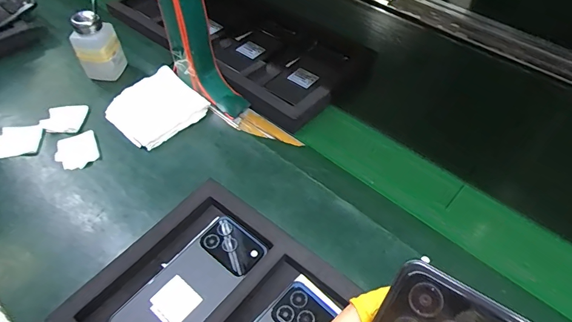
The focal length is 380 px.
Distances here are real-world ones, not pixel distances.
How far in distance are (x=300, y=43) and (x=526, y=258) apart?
1.617ft

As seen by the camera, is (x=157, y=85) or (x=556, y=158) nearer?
(x=157, y=85)

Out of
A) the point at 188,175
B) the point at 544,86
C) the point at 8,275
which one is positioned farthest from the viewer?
the point at 544,86

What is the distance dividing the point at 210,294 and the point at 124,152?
25.8 centimetres

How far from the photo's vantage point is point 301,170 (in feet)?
1.708

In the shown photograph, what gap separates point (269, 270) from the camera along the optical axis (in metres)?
0.404

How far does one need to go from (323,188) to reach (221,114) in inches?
7.86

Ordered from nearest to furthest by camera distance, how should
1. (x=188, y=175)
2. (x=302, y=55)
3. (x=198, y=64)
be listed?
(x=188, y=175)
(x=198, y=64)
(x=302, y=55)

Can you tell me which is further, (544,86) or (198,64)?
(544,86)

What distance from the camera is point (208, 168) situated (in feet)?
1.721

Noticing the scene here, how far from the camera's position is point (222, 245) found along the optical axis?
42.6cm

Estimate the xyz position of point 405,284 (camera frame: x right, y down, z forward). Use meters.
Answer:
(0.064, 0.067, 0.207)

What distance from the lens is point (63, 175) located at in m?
0.506

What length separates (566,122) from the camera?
75.7 centimetres

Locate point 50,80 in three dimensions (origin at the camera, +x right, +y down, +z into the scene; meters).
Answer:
(-0.377, -0.129, 0.615)

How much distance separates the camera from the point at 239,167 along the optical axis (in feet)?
1.734

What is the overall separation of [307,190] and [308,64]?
27.7cm

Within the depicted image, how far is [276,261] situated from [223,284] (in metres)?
0.058

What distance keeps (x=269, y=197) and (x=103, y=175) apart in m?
0.221

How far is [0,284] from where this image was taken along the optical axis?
0.404m

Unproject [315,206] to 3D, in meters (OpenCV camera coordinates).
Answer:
(0.038, 0.057, 0.482)

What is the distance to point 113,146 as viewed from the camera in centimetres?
54.3

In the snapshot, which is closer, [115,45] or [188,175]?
[188,175]
